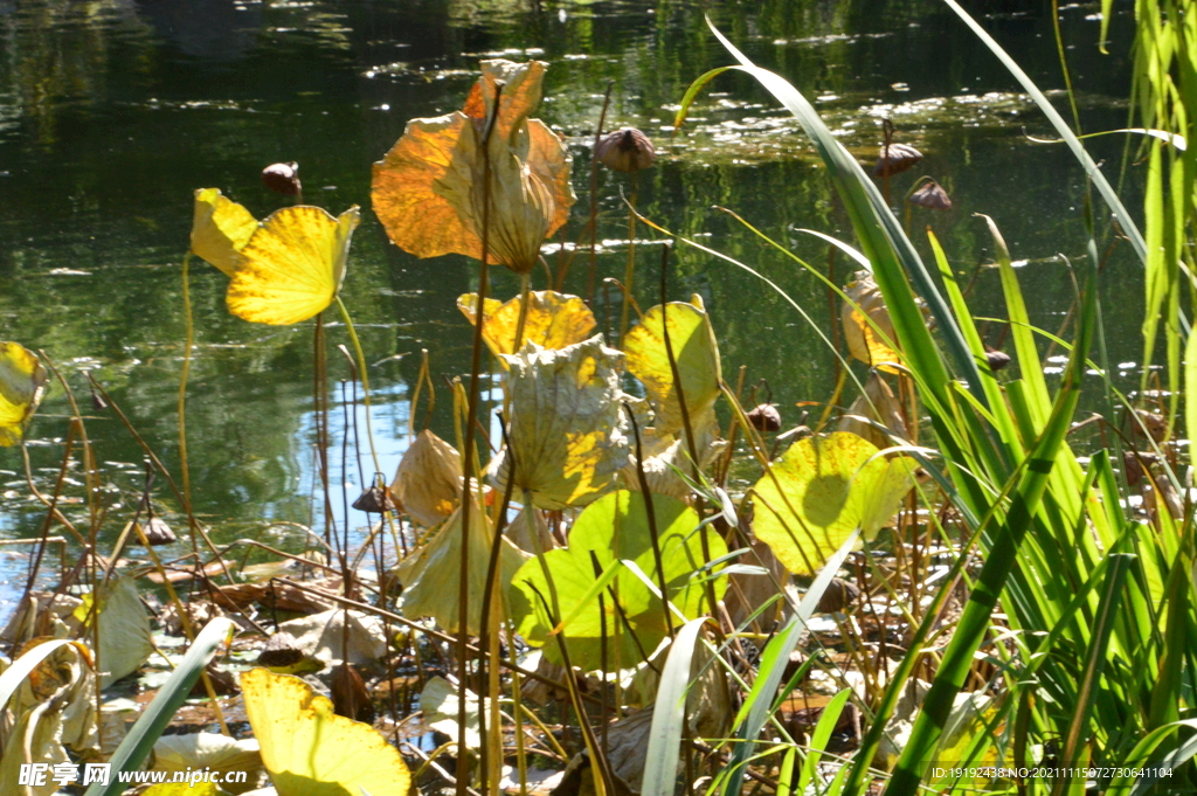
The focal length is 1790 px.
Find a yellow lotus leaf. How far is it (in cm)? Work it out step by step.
Location: (457, 170)
Edges: (395, 242), (541, 122)
Span in pixels = √((541 − 395)² + (242 − 122)²) = 189 px
True span ≈ 28.5 cm
Distance from the camera = focal length × true span ÷ span in pixels = 1790 × 28.5 ÷ 189 = 269.9 cm
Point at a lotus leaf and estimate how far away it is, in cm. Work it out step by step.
Location: (636, 600)
Edges: (524, 636), (710, 531)
Span in pixels = √((710 − 524)² + (636 − 531)²) = 214 px
True span ≈ 32.8 cm
Distance from the camera = focal length × true span ÷ span in pixels = 1790 × 32.8 ÷ 214 = 274.4 cm
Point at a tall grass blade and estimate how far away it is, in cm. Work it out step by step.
Location: (164, 705)
Edges: (102, 794), (227, 618)
Span in pixels = √((227 − 102)² + (794 − 618)²) = 216 px
True span ≈ 23.3 cm
Distance from the camera = focal length × true span ÷ span in pixels = 1790 × 23.3 ÷ 216 = 193.1 cm
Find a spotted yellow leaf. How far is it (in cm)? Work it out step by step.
Location: (827, 497)
Edges: (756, 537), (906, 456)
Span in pixels = √((906 − 756)² + (537 − 456)²) = 170 px
True span ≈ 25.8 cm
Distance from the camera = focal length × true span ÷ span in pixels = 1790 × 25.8 ÷ 170 = 271.7 cm
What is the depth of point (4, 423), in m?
3.315
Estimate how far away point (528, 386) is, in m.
2.401
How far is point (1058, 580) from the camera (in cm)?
230.4
